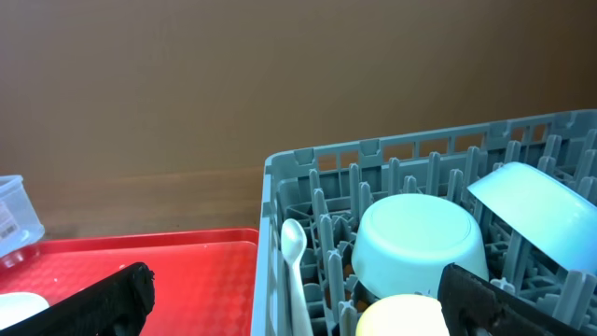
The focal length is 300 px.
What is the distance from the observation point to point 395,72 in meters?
0.56

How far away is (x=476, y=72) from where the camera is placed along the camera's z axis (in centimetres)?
54.5

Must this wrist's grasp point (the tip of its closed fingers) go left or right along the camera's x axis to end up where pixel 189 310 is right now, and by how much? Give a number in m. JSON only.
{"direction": "left", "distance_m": 0.114}

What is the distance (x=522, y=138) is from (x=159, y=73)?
63.4cm

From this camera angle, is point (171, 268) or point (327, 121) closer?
point (171, 268)

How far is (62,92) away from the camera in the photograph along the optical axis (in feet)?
2.04

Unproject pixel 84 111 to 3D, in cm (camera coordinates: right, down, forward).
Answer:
(-44.8, -11.8, 63.6)

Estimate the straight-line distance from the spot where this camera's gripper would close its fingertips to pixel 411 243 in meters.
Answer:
0.18

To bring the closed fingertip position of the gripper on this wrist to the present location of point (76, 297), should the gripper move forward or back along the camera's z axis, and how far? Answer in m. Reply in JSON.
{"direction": "back", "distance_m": 0.027}

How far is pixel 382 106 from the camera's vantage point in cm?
58.3

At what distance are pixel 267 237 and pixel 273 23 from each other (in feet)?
1.38

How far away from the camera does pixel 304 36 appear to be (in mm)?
543

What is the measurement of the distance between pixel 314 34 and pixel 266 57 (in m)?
0.10

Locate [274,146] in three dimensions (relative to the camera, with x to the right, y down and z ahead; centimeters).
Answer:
(-4.3, -4.4, 63.3)

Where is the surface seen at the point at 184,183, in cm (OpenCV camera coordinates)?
(-23.1, 3.4, 62.6)

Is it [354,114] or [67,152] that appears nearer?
[354,114]

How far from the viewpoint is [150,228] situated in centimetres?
48.9

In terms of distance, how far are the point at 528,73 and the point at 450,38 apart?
159 millimetres

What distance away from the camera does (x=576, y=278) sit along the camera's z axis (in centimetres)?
20.0

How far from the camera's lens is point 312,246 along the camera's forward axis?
1.235 feet

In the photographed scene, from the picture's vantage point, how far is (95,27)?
56.5 cm

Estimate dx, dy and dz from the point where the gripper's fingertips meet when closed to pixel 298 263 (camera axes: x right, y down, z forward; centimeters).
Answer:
(0.3, 6.5, 21.7)

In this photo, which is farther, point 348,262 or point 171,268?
point 171,268

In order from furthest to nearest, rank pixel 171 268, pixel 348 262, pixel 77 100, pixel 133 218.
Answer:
1. pixel 77 100
2. pixel 133 218
3. pixel 171 268
4. pixel 348 262

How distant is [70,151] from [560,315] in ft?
2.79

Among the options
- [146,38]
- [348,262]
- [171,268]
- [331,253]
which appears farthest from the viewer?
[146,38]

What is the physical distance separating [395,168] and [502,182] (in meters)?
0.17
